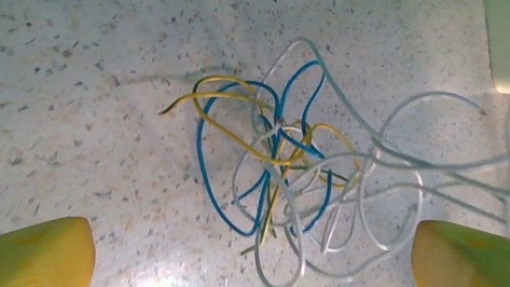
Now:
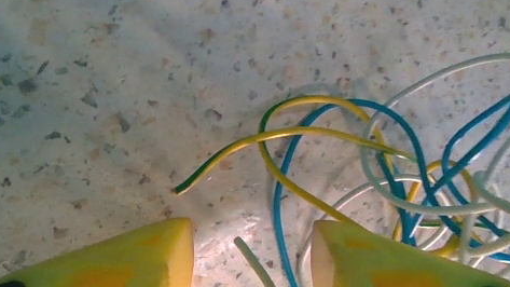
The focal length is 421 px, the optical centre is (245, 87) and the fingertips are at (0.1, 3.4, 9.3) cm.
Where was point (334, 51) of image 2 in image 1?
[233, 53]
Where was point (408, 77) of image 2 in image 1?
[274, 73]
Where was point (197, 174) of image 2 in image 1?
[156, 116]
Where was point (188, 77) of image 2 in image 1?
[152, 59]
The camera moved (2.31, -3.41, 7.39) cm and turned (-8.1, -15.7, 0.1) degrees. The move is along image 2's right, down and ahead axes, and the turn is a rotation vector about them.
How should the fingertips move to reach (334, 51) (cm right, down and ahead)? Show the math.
Match in image 1: (233, 53)
Lens distortion: small
Corrected for the turn = (233, 53) rotated by (8.1, 15.7, -0.1) degrees = (352, -10)
Disparity in y = -10 - 51 = -61 px
Pixels from centre = -10 - 87 = -97 px
Depth = (focal length * move down - pixels from centre * move ahead) / disparity = (421 * (-3.41) - (-97) * 7.39) / (-61) = (-1435.61 - (-716.83)) / (-61) = -718.78 / (-61) = 11.8 cm
Right of the camera = (x - centre x) * depth / focal length = (334 - 245) * 11.8 / 421 = 2.5 cm
Down from the camera = (y - centre y) * depth / focal length = (51 - 87) * 11.8 / 421 = -1.0 cm
Offset = (right, down, depth) - fingertips = (2.5, -1.0, 11.8) - (0.1, 3.4, 9.3) = (2.4, -4.4, 2.5) cm
Is that point where the fingertips would close? no
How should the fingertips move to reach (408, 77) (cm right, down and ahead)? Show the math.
Match in image 1: (274, 73)
Lens distortion: small
Corrected for the turn = (274, 73) rotated by (8.1, 15.7, -0.1) degrees = (397, 10)
Disparity in y = 10 - 77 = -67 px
Pixels from centre = 10 - 87 = -77 px
Depth = (focal length * move down - pixels from centre * move ahead) / disparity = (421 * (-3.41) - (-77) * 7.39) / (-67) = (-1435.61 - (-569.03)) / (-67) = -866.58 / (-67) = 12.9 cm
Right of the camera = (x - centre x) * depth / focal length = (408 - 245) * 12.9 / 421 = 5.0 cm
Down from the camera = (y - centre y) * depth / focal length = (77 - 87) * 12.9 / 421 = -0.3 cm
Offset = (right, down, depth) - fingertips = (5.0, -0.3, 12.9) - (0.1, 3.4, 9.3) = (4.9, -3.7, 3.6) cm
Is that point where the fingertips would close? no
